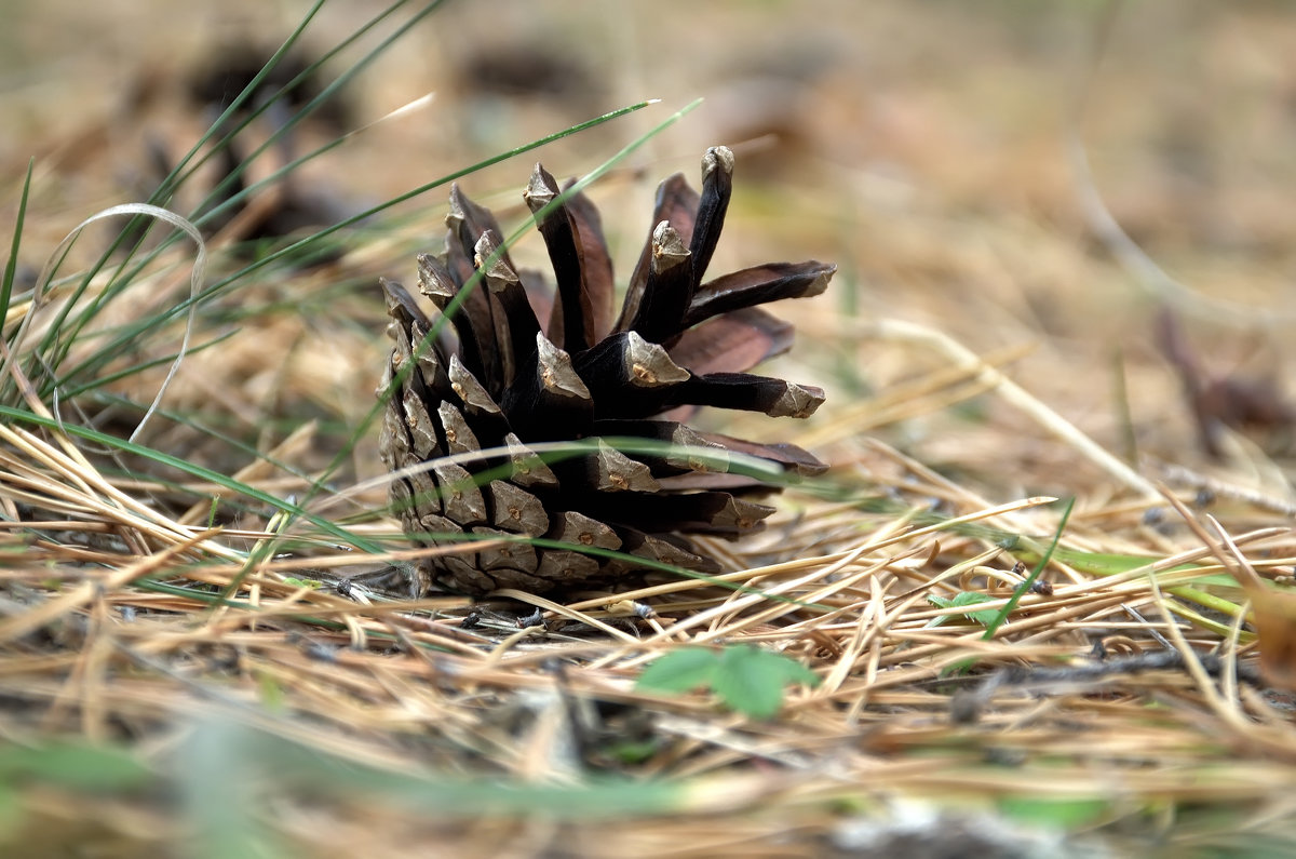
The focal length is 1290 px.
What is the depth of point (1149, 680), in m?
0.125
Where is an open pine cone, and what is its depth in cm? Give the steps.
Pixel: (585, 392)
Endpoints: (403, 524), (827, 264)
Size in the image = √((827 - 403)² + (524 - 264)²) = 497 px
True size ≈ 5.5 cm
Distance = focal length · true size / size in the image = 1290 · 5.5 / 497 = 14.3 cm
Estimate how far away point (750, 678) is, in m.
0.116
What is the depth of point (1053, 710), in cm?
12.3
